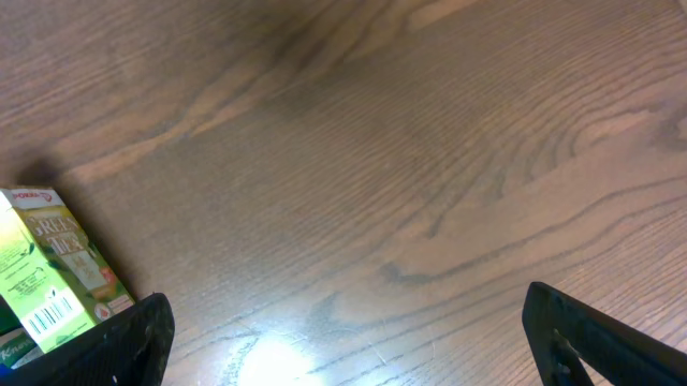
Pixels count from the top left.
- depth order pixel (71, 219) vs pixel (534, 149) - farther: Pixel (534, 149)
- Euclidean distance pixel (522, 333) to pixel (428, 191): 15.9 cm
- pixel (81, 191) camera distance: 29.1 cm
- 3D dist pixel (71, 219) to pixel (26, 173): 5.9 cm
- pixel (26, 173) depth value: 28.8 cm
